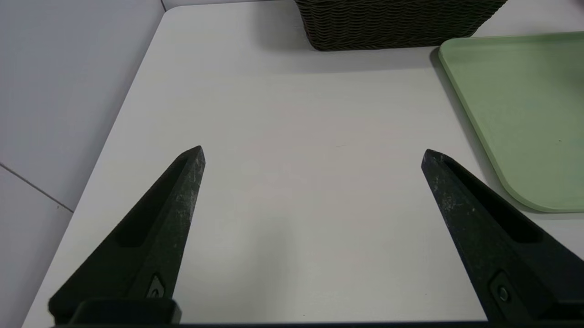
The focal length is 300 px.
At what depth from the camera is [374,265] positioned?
25.0 cm

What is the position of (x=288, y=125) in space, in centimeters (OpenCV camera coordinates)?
(-0.3, -4.7, 34.7)

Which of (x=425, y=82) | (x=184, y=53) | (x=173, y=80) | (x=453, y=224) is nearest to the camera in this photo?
(x=453, y=224)

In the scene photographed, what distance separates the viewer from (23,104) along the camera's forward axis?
0.848 ft

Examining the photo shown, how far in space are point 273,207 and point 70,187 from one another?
0.22 m

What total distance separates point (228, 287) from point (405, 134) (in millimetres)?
242

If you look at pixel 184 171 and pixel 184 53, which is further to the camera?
pixel 184 53

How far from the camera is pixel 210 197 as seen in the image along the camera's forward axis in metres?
0.30

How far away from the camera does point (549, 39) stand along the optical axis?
1.338ft

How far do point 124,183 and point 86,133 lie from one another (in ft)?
0.27

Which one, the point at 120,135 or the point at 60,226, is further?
the point at 120,135

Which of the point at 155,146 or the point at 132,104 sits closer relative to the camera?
the point at 155,146

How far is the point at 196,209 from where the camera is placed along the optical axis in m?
0.29

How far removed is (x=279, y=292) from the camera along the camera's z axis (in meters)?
0.24

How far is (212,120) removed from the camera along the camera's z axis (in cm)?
36.0

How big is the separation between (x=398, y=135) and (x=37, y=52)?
37.2 centimetres

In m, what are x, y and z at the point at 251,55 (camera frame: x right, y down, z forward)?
(-0.059, -0.163, 0.432)

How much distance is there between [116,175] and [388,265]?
0.29 metres

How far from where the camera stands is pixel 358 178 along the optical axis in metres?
0.30

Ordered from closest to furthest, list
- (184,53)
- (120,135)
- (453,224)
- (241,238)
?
1. (453,224)
2. (241,238)
3. (120,135)
4. (184,53)

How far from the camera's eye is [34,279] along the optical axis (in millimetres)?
260

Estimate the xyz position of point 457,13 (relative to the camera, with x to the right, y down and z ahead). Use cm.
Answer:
(21.0, -19.3, 36.8)

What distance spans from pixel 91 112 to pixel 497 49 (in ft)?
1.76
